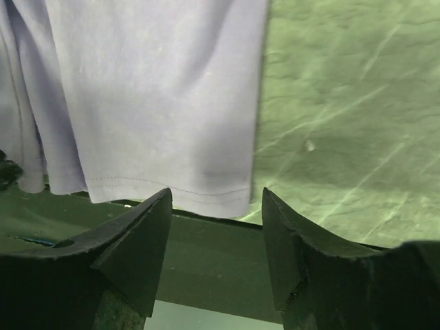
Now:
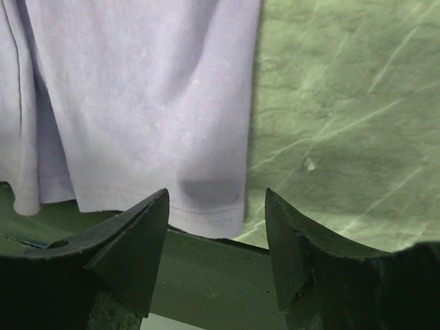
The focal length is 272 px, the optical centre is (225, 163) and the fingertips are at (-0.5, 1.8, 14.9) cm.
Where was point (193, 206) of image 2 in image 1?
[205, 188]
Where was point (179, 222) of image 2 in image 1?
[191, 205]
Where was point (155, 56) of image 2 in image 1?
[171, 50]
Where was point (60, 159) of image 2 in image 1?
[74, 152]
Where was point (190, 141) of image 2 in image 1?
[203, 128]
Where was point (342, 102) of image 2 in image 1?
[337, 89]
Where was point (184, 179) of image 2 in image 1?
[197, 164]
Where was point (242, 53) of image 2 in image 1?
[252, 47]
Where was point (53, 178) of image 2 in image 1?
[64, 170]
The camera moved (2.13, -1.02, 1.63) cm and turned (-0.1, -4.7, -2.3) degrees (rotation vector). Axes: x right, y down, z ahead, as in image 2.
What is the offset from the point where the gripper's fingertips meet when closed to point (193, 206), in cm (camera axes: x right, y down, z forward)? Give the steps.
Match in image 1: (205, 188)
Lens distortion: small
With the camera's turn undone = (205, 188) rotated by (0.1, 4.7, 2.3) degrees = (226, 187)
Parallax in x = 226 - 193 = 33 px
Pixels from centre = 226 - 225 = 1 px
Depth = (focal length · move right - pixels from centre · move ahead) / parallax = (272 · 2.13 - 1 · 1.63) / 33 = (579.36 - 1.63) / 33 = 577.73 / 33 = 17.5 cm
Right of the camera = (x - centre x) · depth / focal length = (193 - 225) · 17.5 / 272 = -2.1 cm
Down from the camera = (y - centre y) · depth / focal length = (206 - 163) · 17.5 / 272 = 2.8 cm
From the fingertips = (right, down, depth) - fingertips = (-2.1, 2.8, 17.5) - (-0.5, 1.8, 14.9) = (-1.6, 1.0, 2.6) cm
Would the fingertips close on that exact spot? no
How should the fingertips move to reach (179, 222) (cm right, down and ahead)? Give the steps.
Match in image 1: (191, 205)
Lens distortion: small
With the camera's turn undone = (191, 205) rotated by (0.1, 4.7, 2.3) degrees = (212, 203)
Parallax in x = 212 - 179 = 33 px
Pixels from centre = 212 - 225 = -13 px
Depth = (focal length · move right - pixels from centre · move ahead) / parallax = (272 · 2.13 - (-13) · 1.63) / 33 = (579.36 - (-21.19)) / 33 = 600.55 / 33 = 18.2 cm
Right of the camera = (x - centre x) · depth / focal length = (179 - 225) · 18.2 / 272 = -3.1 cm
Down from the camera = (y - centre y) · depth / focal length = (222 - 163) · 18.2 / 272 = 3.9 cm
From the fingertips = (right, down, depth) - fingertips = (-3.1, 3.9, 18.2) - (-0.5, 1.8, 14.9) = (-2.6, 2.1, 3.3) cm
Would the fingertips close on that exact spot? no
